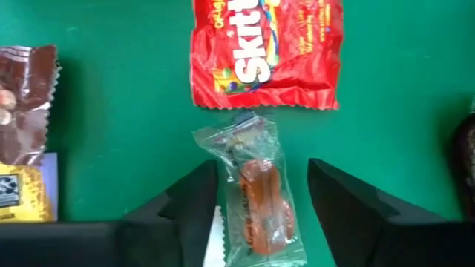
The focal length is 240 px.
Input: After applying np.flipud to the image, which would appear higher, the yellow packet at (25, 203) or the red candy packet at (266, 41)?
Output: The yellow packet
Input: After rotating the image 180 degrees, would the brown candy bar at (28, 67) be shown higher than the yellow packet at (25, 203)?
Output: No
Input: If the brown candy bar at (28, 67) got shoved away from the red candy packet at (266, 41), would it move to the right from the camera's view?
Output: No
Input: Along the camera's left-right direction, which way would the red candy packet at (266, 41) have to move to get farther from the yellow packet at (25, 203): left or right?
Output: Right
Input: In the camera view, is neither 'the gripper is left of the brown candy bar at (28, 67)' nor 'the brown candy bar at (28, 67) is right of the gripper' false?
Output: No
